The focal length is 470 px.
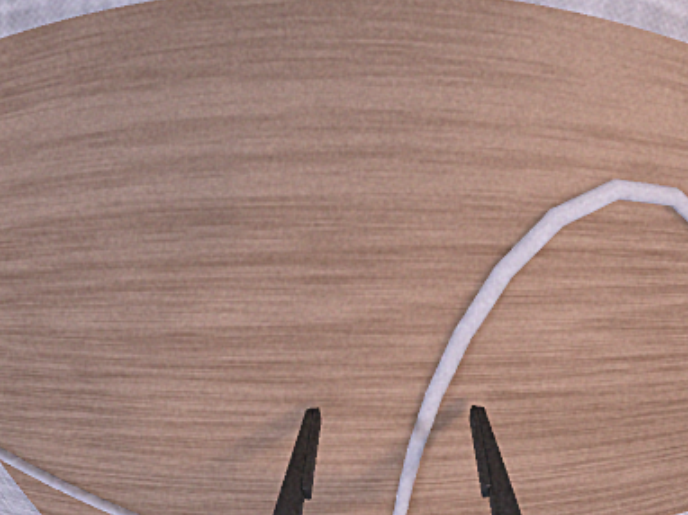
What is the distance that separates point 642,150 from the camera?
0.110m

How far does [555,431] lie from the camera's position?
165 mm

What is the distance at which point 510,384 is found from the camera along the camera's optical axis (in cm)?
15.1

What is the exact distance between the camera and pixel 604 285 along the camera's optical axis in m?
0.131

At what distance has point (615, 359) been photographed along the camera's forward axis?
0.146m

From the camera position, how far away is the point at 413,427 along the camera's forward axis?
162 millimetres

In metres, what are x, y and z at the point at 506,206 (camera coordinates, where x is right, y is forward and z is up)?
(0.044, 0.120, 0.014)

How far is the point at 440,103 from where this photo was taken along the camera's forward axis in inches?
4.24

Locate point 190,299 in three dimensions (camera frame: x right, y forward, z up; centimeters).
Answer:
(-4.7, 13.5, -1.2)

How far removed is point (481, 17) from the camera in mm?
97

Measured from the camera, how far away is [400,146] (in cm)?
11.3

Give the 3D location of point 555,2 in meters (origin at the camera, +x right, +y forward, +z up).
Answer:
(0.049, 0.094, 0.064)
